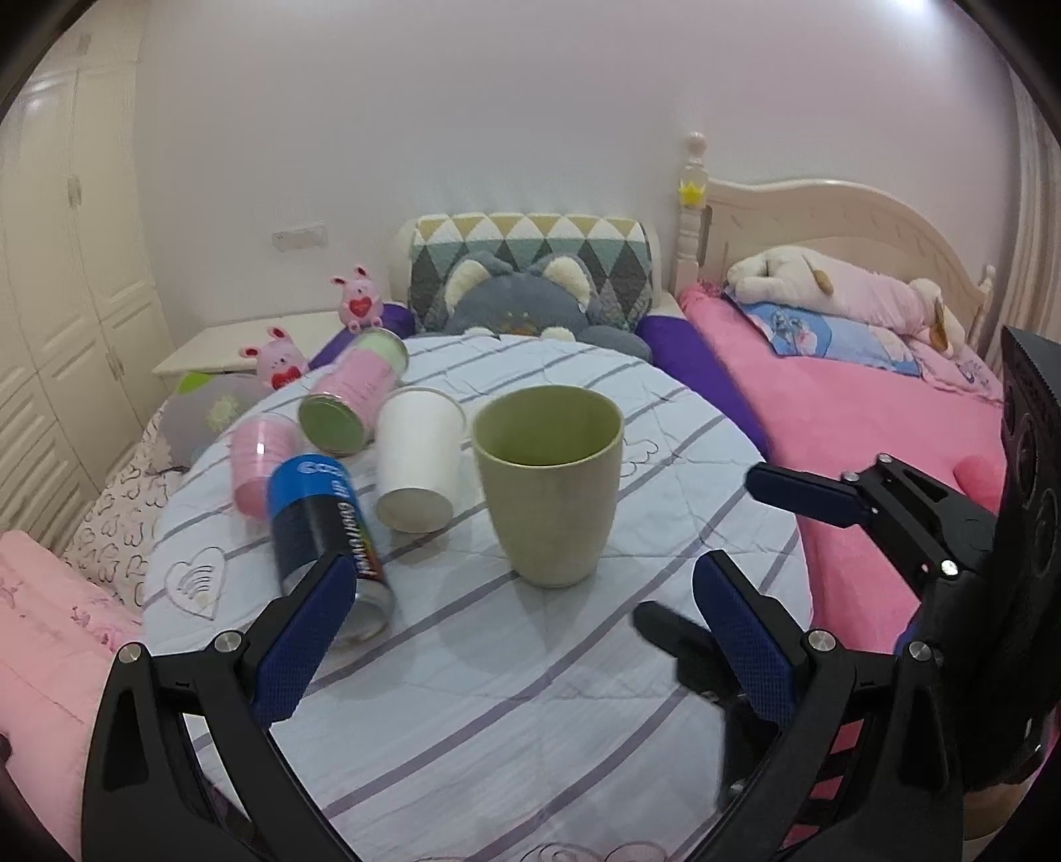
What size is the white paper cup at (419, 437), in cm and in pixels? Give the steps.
Actual size ≈ 10.4 cm
Edges: (409, 532), (425, 387)
Apparent size = √((425 - 409)² + (532 - 387)²) = 146 px
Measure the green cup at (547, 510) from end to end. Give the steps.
Actual size ≈ 11.8 cm
Edges: (547, 386), (547, 587)
Apparent size = 587 - 386 = 201 px
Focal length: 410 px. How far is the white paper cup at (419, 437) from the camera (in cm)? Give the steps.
Distance = focal length · actual size / apparent size = 410 · 10.4 / 146 = 29.2 cm
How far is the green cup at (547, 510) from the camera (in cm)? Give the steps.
Distance = focal length · actual size / apparent size = 410 · 11.8 / 201 = 24.1 cm
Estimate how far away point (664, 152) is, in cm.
92.1
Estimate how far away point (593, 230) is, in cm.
100.8
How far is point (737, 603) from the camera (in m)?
0.08
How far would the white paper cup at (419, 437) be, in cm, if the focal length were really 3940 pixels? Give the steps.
Distance = focal length · actual size / apparent size = 3940 · 10.4 / 146 = 280.7 cm
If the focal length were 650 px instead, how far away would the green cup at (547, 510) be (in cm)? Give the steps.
Distance = focal length · actual size / apparent size = 650 · 11.8 / 201 = 38.2 cm
